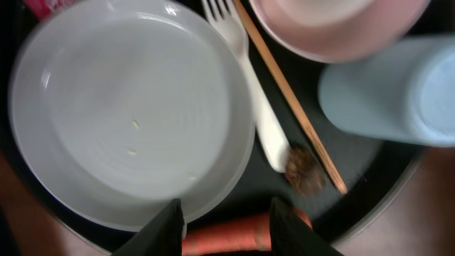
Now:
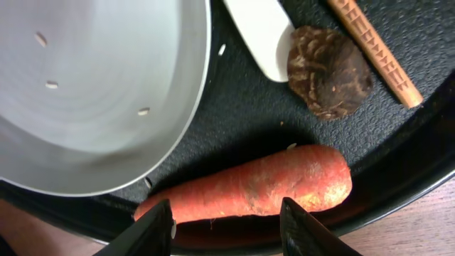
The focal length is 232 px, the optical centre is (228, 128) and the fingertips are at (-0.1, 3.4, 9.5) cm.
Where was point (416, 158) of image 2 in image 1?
[345, 221]
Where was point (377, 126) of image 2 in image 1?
[327, 202]
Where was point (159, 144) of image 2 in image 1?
[201, 198]
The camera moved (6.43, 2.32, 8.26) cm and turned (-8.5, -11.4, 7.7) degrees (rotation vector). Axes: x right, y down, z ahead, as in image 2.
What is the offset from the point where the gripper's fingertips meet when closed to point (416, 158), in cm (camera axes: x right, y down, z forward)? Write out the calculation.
Match in image 1: (345, 221)
Lens distortion: small, but the point shifts too little to triangulate reliably
Depth by eye: about 11.4 cm
Right of the camera: about 9.4 cm
Down from the camera: about 1.5 cm
Offset = (right, down, depth) - fingertips = (9.4, 1.5, 11.4) - (-0.1, 3.4, 9.5) = (9.5, -1.9, 1.9) cm
Is that point where the fingertips would close? no
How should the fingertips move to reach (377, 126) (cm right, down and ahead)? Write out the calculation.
Match in image 1: (327, 202)
Lens distortion: small
Corrected for the turn = (327, 202) rotated by (8.5, 11.4, -7.7) degrees = (391, 154)
Parallax in y = 154 - 126 = 28 px
Pixels from centre = 154 - 128 = 26 px
Depth = (focal length * move down - pixels from centre * move ahead) / parallax = (232 * 2.32 - 26 * 8.26) / 28 = (538.24 - 214.76) / 28 = 323.48 / 28 = 11.6 cm
Right of the camera = (x - centre x) * depth / focal length = (377 - 228) * 11.6 / 232 = 7.4 cm
Down from the camera = (y - centre y) * depth / focal length = (126 - 128) * 11.6 / 232 = -0.1 cm
Offset = (right, down, depth) - fingertips = (7.4, -0.1, 11.6) - (-0.1, 3.4, 9.5) = (7.5, -3.5, 2.1) cm
Is that point where the fingertips would close? no
